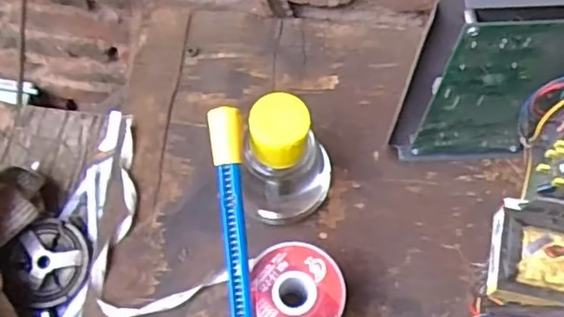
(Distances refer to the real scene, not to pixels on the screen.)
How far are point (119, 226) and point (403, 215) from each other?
216mm

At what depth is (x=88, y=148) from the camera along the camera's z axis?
1.642 ft

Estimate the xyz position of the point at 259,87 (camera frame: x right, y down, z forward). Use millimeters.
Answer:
(-19, -60, 517)

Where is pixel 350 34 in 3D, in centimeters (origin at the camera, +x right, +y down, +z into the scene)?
(6.0, -10.8, 53.3)

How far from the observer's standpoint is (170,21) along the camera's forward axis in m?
0.536

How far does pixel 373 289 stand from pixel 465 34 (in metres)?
0.209

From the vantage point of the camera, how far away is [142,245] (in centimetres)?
45.9

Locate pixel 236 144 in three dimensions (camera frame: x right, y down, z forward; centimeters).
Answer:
(-2.8, -0.9, 37.9)

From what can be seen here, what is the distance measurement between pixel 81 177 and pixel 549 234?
0.345 metres

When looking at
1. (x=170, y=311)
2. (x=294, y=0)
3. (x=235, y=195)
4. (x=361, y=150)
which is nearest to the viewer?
(x=235, y=195)

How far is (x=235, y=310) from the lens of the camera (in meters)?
0.372

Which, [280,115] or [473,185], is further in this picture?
[473,185]

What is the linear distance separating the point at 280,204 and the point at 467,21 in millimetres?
198

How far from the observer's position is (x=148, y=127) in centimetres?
49.5

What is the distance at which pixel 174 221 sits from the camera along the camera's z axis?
1.535ft

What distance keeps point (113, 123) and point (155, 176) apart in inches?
2.51

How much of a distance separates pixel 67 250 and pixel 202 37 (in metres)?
0.209

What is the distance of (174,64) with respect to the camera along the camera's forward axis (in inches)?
20.43

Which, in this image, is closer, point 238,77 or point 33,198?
point 33,198

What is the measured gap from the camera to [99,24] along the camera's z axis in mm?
825

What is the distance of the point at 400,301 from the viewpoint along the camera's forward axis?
1.455 ft

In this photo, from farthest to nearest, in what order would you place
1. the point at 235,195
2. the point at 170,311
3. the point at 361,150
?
the point at 361,150 > the point at 170,311 > the point at 235,195
